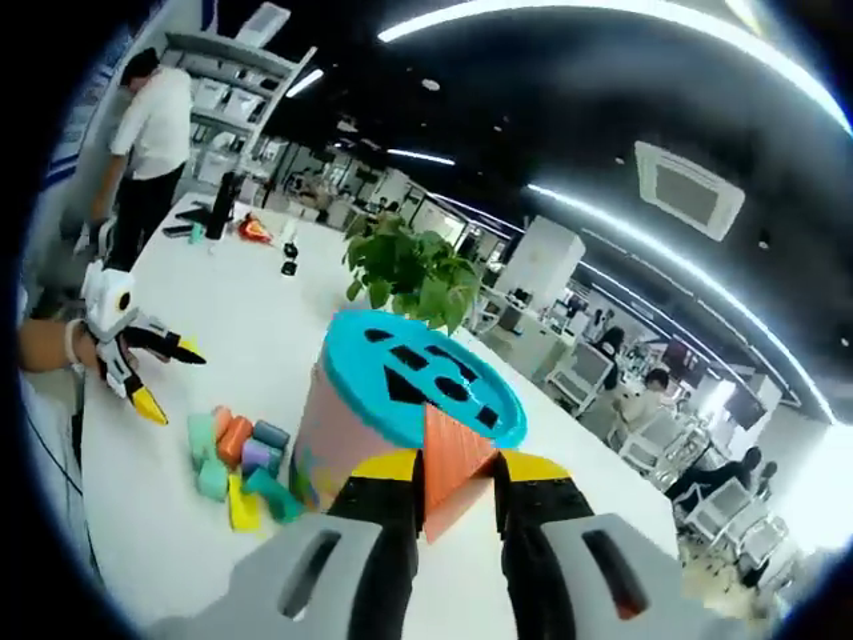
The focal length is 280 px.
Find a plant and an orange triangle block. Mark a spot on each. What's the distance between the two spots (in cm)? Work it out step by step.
Plant: at (416, 270), depth ≈ 61.4 cm
Orange triangle block: at (457, 454), depth ≈ 9.8 cm
Gap across the image ≈ 18.8 cm
Depth gap = 61.4 − 9.8 = 51.6 cm
Distance = √(gap across the image² + depth gap²) = √(18.8² + 51.6²) = 54.9 cm
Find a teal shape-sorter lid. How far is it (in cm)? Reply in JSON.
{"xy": [389, 366], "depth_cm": 22.3}
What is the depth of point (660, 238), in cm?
278.0
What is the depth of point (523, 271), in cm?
494.5
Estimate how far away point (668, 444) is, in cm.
165.0
